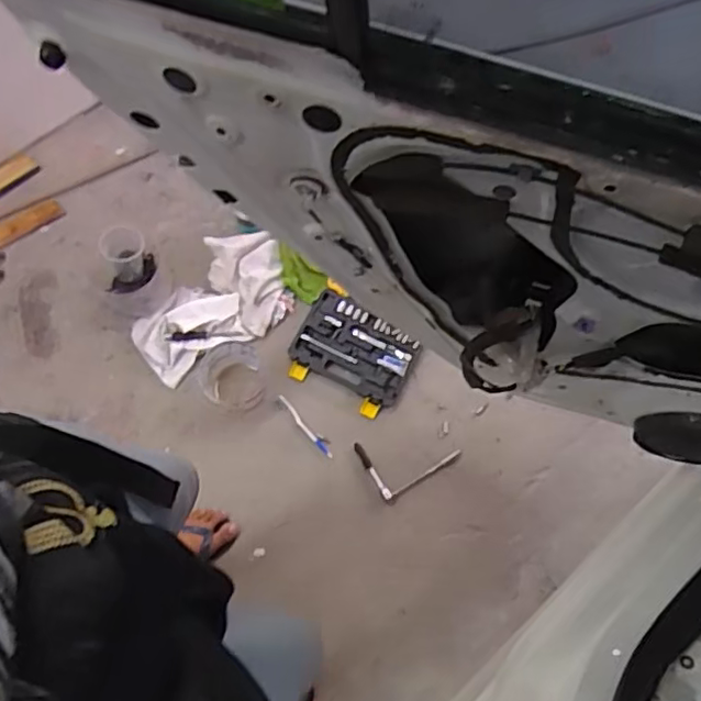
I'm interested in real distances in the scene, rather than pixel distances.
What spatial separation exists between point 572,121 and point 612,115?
26 millimetres

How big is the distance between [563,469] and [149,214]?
1.225 metres

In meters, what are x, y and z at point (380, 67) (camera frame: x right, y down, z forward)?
(0.020, -0.191, 0.446)

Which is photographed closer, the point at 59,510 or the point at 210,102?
the point at 59,510

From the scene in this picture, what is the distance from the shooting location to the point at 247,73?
451 millimetres

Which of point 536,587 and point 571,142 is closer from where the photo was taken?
point 571,142

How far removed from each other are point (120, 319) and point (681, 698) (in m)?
1.335

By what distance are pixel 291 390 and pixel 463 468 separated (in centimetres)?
42.7

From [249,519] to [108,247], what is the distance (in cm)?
69.5

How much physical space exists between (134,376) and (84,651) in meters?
1.205

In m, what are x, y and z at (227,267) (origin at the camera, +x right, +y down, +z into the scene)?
(-0.294, -0.199, 1.583)

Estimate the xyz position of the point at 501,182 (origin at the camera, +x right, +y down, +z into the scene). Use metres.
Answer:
(0.120, -0.133, 0.524)

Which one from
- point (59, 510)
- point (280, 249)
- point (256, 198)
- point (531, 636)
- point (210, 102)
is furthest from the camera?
point (280, 249)

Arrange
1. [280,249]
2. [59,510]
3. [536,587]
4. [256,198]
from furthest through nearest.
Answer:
[280,249], [536,587], [256,198], [59,510]

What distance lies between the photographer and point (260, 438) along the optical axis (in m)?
1.497

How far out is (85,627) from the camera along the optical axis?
15.89 inches

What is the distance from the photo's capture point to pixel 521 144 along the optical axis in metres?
0.463

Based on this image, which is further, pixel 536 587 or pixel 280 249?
pixel 280 249

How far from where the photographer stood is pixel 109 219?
1787 mm

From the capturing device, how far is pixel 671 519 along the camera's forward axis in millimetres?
1146

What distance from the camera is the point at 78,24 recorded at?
0.437 m

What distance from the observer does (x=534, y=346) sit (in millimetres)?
844

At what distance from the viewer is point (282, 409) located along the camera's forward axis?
151.0 centimetres
